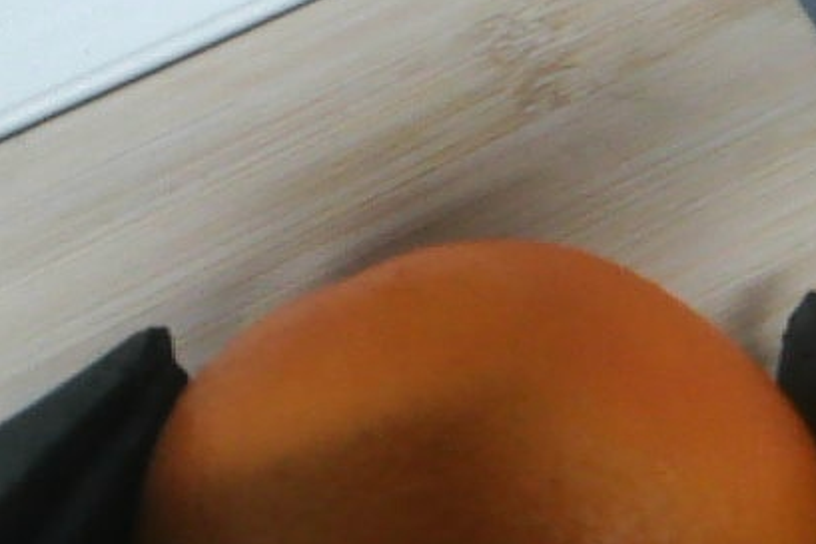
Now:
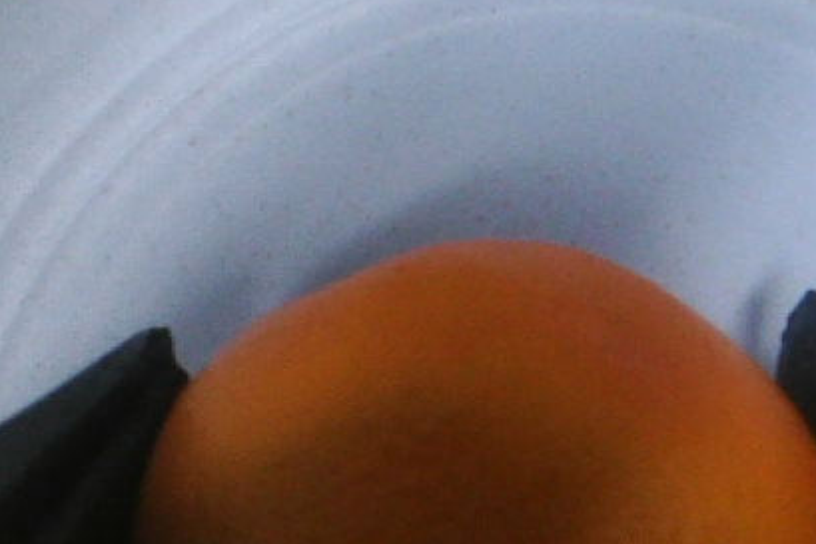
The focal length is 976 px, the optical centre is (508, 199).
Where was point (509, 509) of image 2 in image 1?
moved
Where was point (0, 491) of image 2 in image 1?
on the gripper
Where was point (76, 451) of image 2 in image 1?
on the gripper
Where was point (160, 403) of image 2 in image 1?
on the gripper
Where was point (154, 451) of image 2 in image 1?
on the gripper
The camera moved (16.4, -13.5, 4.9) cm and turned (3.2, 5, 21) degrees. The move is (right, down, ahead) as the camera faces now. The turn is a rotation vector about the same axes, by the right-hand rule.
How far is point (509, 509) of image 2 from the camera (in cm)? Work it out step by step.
In image 1: it moved, so can't triangulate
Depth by eye ≈ 8.0 cm
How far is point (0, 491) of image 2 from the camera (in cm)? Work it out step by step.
In image 1: it moves with the camera, so can't triangulate
Depth by eye ≈ 7.4 cm
